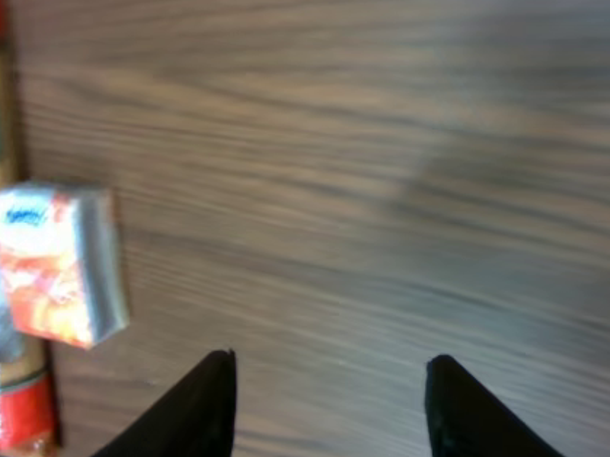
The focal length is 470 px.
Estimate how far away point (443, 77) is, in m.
0.158
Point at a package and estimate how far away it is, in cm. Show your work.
Position in the image: (53, 226)
Endpoints: (2, 273), (116, 256)
Apparent size = sqrt((116 - 2)^2 + (273 - 256)^2) = 115 px
Actual size: about 5.3 cm
Depth = focal length * actual size / apparent size = 470 * 5.3 / 115 = 21.7 cm
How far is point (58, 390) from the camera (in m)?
0.286
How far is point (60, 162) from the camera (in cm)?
23.2
